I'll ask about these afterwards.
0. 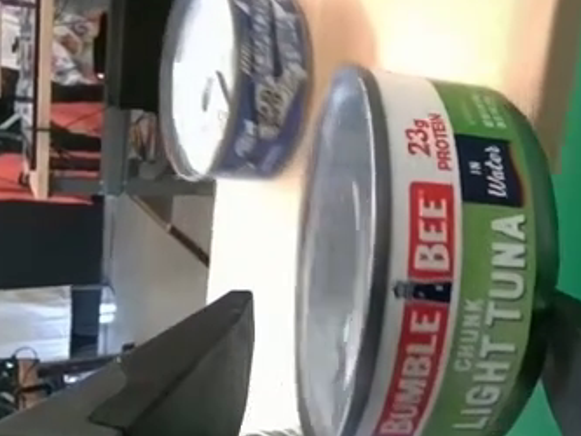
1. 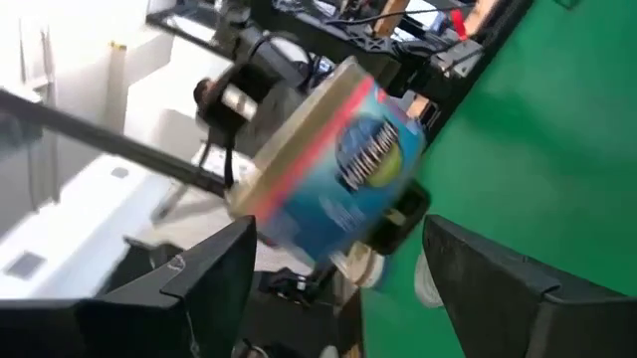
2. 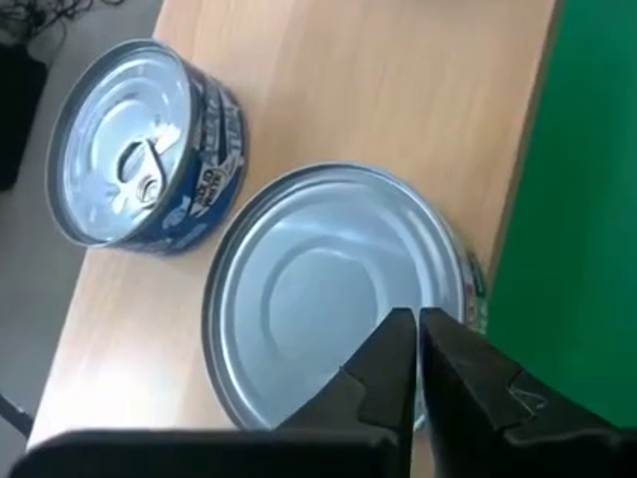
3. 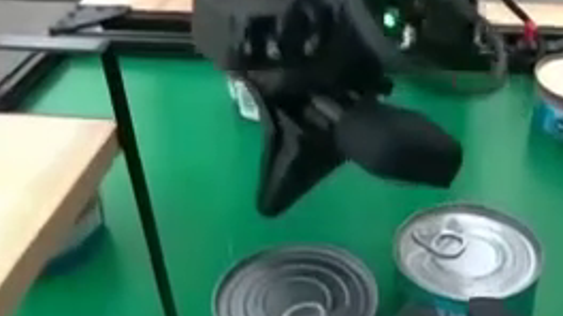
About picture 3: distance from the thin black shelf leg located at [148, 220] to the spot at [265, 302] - 7.2 centimeters
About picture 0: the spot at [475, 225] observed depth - 9.1 centimeters
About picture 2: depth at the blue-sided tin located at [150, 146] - 19.6 centimeters
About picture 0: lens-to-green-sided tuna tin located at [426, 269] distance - 8.9 centimeters
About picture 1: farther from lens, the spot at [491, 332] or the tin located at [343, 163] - the tin located at [343, 163]
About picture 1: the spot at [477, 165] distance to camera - 43.0 centimeters
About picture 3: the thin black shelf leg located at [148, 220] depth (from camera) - 32.2 centimeters
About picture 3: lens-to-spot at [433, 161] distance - 32.8 centimeters
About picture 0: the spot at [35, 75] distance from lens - 250.1 centimeters
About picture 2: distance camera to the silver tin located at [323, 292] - 12.7 centimeters
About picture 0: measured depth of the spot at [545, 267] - 9.3 centimeters
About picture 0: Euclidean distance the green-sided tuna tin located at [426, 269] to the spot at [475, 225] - 1.1 centimeters
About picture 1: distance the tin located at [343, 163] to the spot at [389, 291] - 46.0 centimeters
